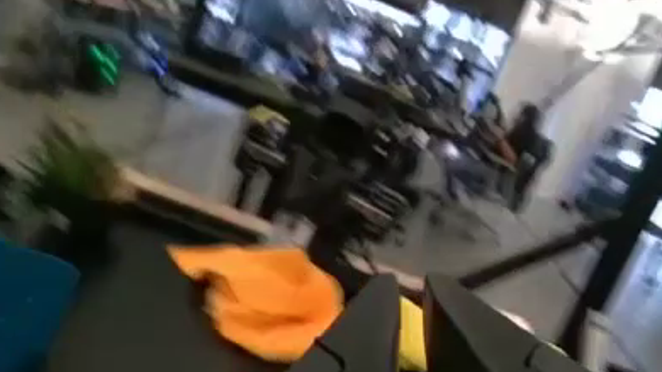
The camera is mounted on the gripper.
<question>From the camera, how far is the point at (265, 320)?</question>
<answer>approx. 0.561 meters</answer>
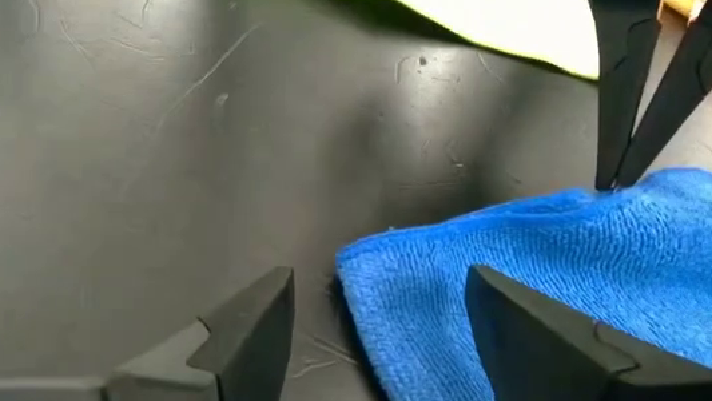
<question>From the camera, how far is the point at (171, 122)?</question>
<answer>approx. 0.127 meters</answer>
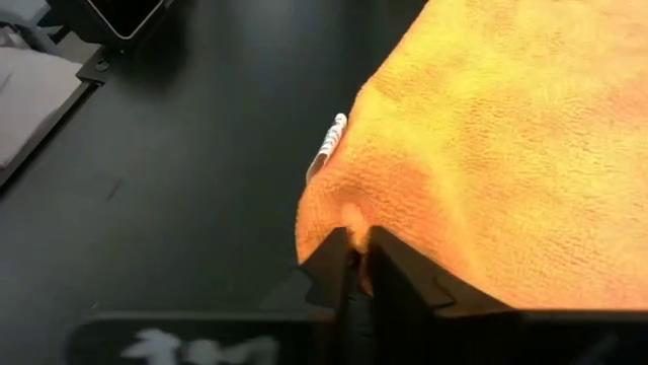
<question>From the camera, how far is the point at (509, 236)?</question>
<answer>approx. 0.100 meters</answer>
